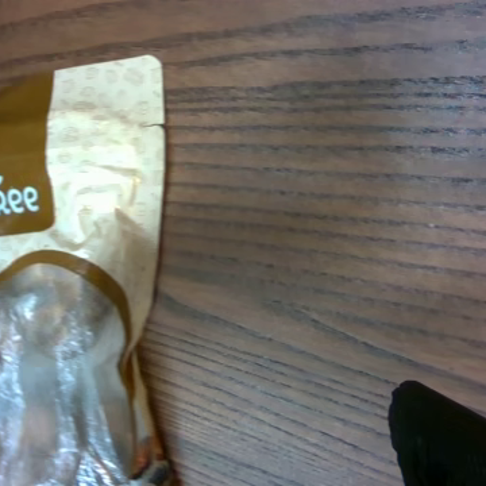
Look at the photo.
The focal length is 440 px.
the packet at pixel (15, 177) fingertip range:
0.115 meters
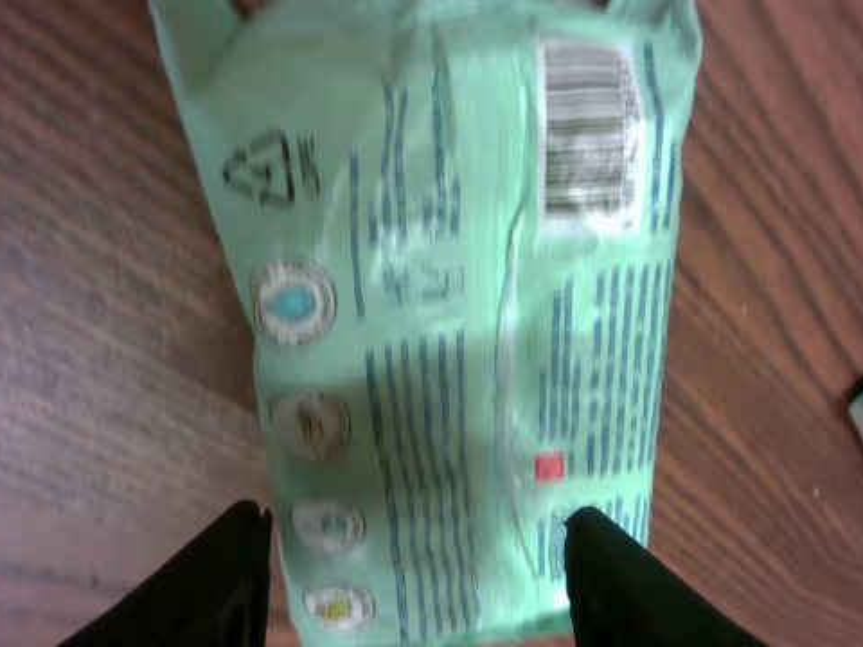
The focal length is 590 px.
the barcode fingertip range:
0.069 meters
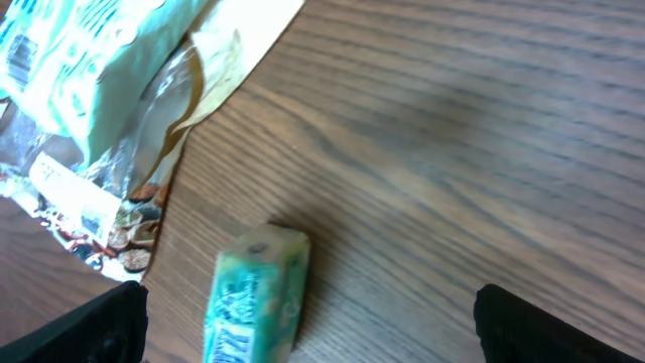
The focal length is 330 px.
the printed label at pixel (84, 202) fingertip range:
0.152 meters
